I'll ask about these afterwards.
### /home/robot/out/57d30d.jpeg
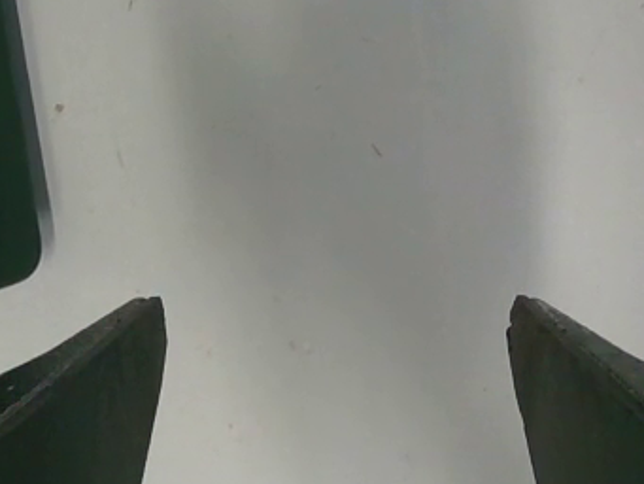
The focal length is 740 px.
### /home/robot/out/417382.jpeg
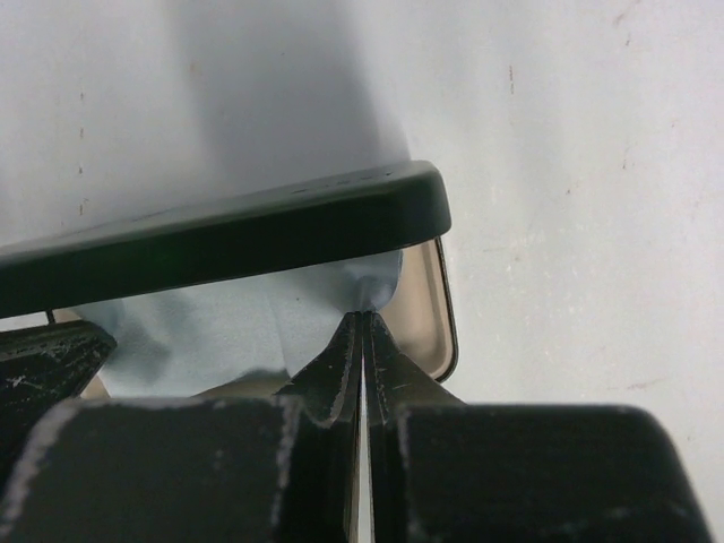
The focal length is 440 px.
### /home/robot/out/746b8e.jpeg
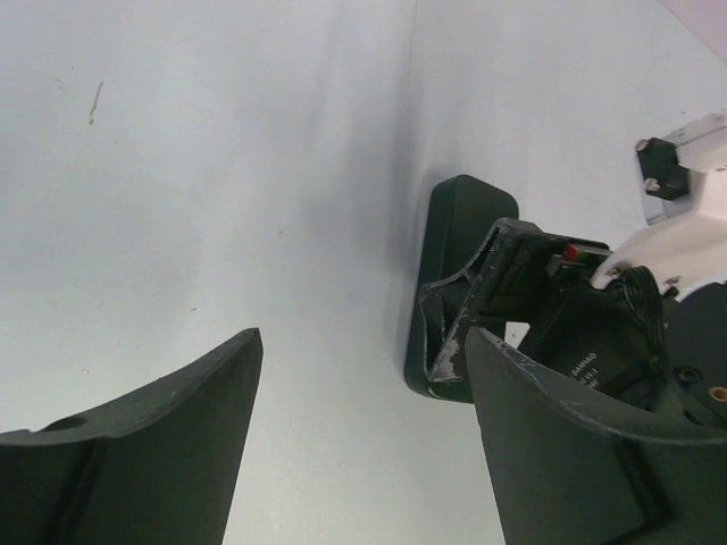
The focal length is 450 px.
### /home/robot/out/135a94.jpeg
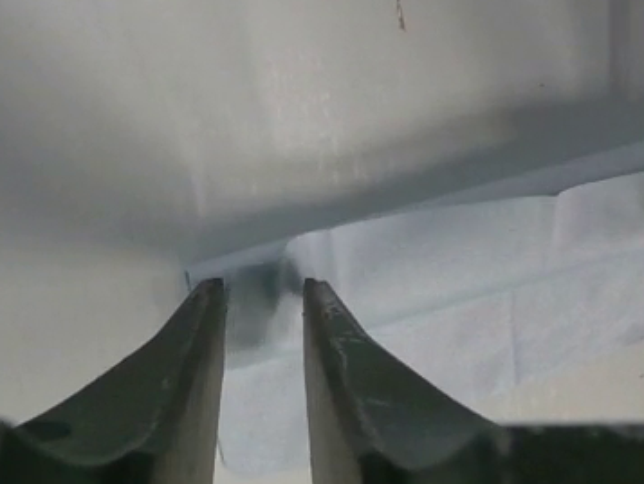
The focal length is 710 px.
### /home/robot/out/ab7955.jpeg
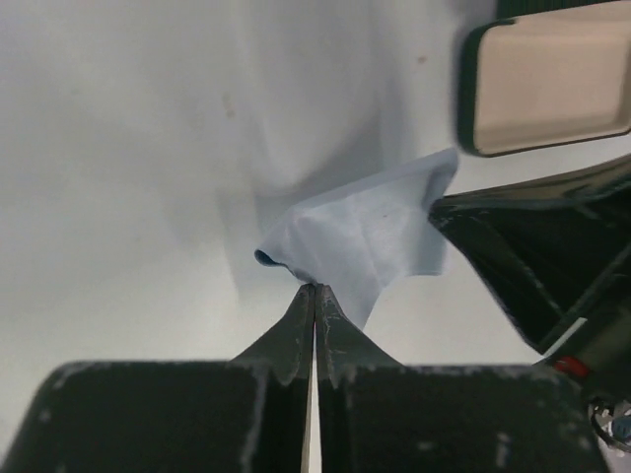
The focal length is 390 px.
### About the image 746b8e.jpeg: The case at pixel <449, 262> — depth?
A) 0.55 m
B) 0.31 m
B

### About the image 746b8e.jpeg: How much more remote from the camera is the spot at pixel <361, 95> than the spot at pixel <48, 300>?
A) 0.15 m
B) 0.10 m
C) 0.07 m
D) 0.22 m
B

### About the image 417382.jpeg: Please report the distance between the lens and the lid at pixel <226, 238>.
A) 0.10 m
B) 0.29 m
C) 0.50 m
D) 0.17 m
A

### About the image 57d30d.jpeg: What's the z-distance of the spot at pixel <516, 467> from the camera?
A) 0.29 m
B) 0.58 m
A

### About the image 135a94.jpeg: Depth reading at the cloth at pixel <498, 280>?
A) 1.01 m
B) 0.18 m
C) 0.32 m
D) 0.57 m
B

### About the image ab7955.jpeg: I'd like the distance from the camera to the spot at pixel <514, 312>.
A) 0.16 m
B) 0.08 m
A

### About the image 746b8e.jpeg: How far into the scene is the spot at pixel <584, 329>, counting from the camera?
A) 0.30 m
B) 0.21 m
B

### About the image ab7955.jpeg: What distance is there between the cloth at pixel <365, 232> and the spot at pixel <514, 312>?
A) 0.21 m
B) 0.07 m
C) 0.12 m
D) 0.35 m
B

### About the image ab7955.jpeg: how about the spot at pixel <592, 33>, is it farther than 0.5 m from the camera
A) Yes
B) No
B

